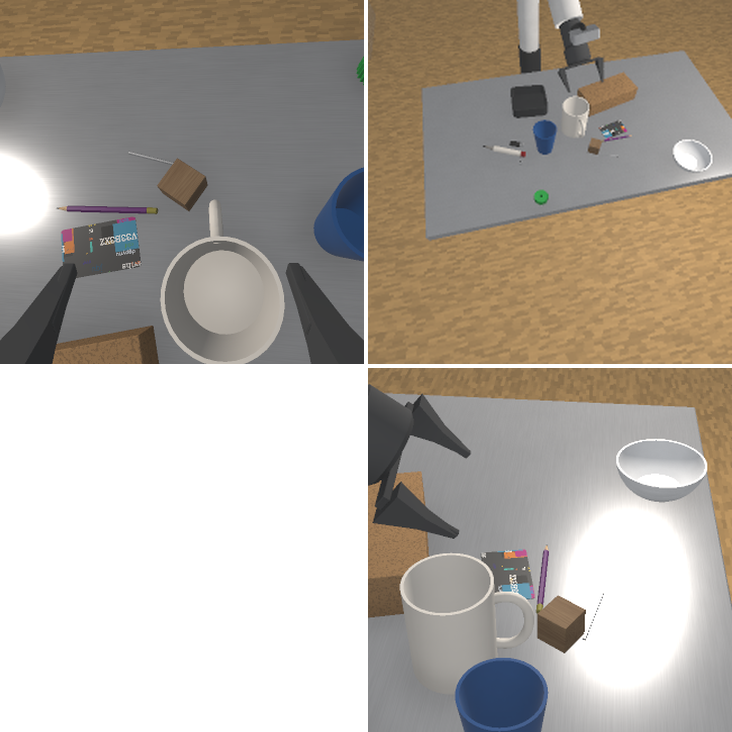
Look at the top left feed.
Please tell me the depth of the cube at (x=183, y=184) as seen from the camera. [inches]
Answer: Roughly 12.6 inches.
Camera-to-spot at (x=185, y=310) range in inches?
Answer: 11.8 inches, roughly.
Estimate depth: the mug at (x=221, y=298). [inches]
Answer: Around 12.4 inches.
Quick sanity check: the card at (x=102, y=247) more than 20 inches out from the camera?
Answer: no
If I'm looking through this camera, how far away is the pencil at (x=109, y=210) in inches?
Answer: Estimated at 13.9 inches.
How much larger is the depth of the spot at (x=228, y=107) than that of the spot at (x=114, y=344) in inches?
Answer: I'd say 4.1 inches.
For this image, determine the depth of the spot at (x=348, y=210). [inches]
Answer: Depth: 12.7 inches.
